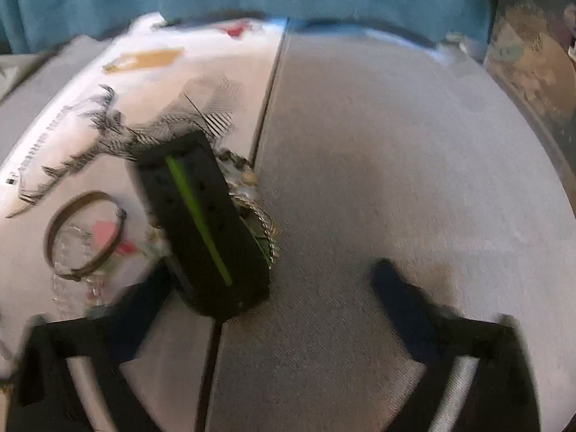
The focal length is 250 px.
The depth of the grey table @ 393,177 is 5.8 inches.
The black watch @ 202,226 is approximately 0.8 inches in width.
